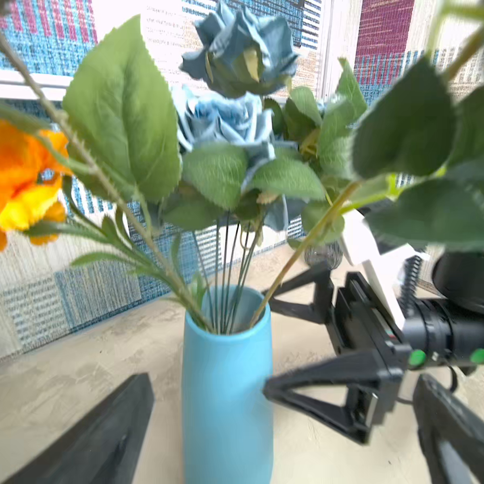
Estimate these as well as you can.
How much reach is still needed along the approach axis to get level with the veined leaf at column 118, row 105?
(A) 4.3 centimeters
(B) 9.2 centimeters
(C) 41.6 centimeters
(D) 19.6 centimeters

B

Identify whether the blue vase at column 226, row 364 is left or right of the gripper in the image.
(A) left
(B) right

A

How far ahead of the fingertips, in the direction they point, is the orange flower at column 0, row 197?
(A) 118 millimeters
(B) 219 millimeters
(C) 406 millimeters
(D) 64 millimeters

D

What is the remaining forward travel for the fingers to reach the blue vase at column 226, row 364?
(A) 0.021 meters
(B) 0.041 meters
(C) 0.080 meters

C

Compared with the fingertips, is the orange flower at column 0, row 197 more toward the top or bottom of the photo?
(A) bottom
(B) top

B

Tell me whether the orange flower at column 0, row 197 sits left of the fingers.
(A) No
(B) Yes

B

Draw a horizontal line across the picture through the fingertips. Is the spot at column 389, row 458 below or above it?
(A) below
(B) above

A

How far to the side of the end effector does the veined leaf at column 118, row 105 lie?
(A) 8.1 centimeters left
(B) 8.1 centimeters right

A

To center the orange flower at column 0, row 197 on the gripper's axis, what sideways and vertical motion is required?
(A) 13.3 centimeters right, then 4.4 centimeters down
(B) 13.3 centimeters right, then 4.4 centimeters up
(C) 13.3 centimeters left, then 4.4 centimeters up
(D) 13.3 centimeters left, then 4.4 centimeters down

C

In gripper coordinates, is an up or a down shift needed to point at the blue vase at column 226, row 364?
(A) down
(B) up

A

